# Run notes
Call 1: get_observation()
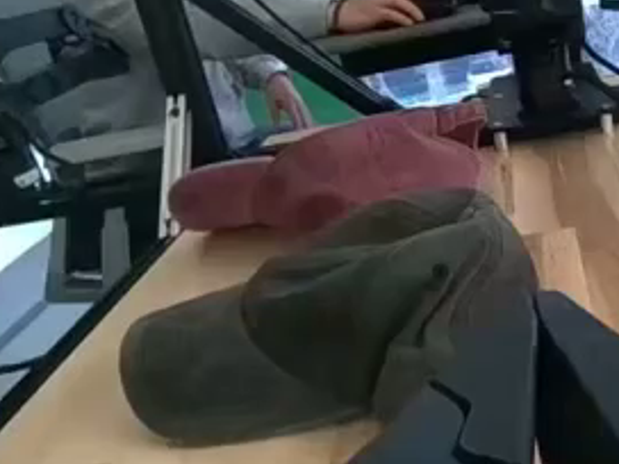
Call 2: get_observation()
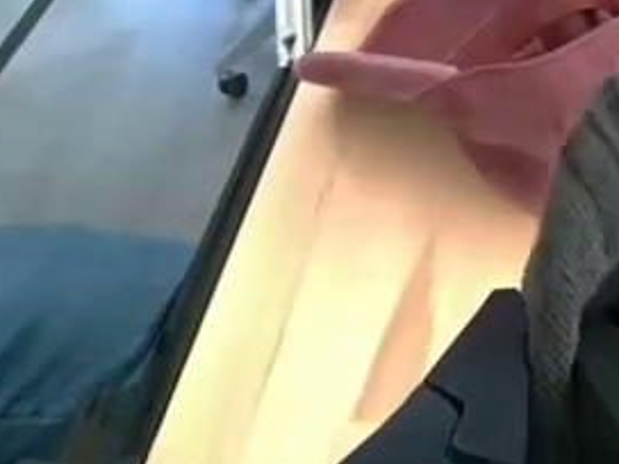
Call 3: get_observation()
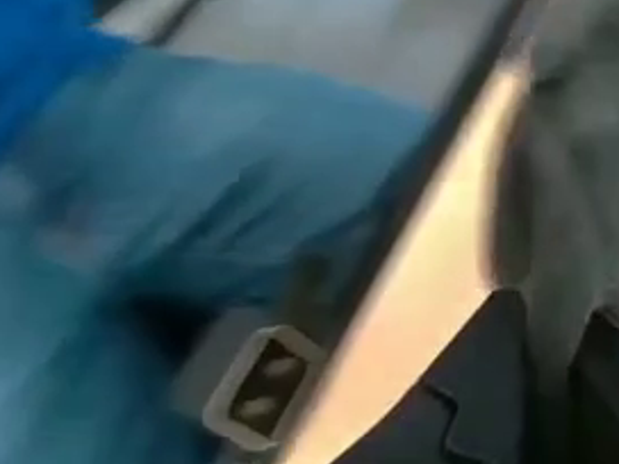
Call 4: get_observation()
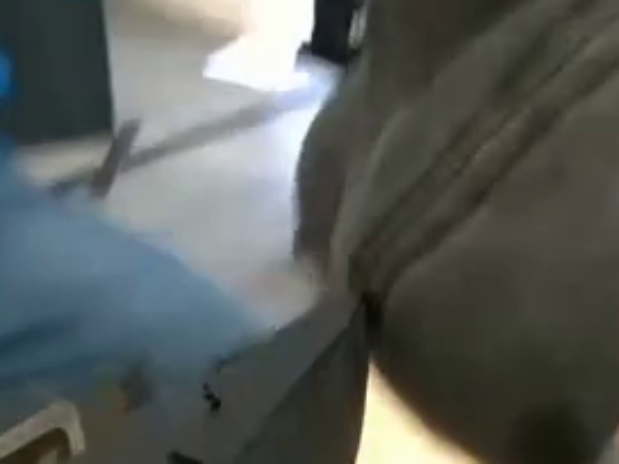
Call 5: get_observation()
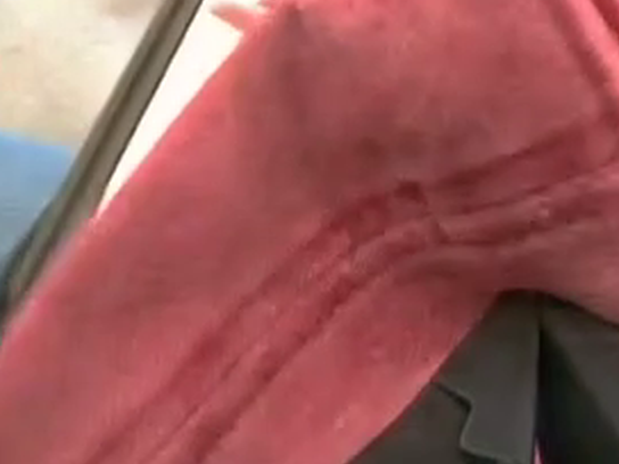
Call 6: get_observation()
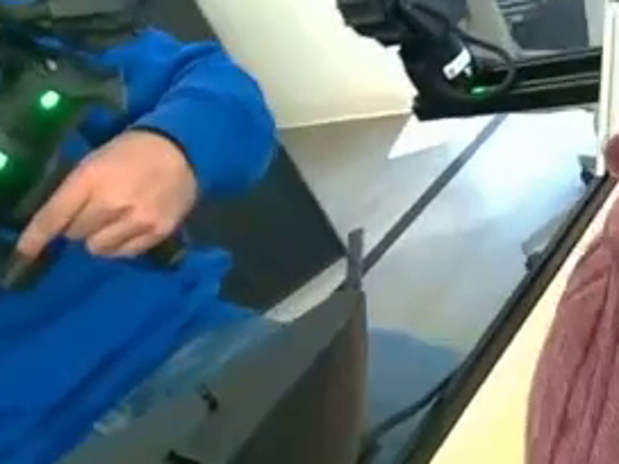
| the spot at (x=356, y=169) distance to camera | 3.27 m |
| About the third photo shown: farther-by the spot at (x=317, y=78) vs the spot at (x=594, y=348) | 0.54 m |
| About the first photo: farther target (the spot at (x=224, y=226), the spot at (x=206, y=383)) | the spot at (x=224, y=226) |
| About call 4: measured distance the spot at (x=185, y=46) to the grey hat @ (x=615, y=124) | 3.34 m |
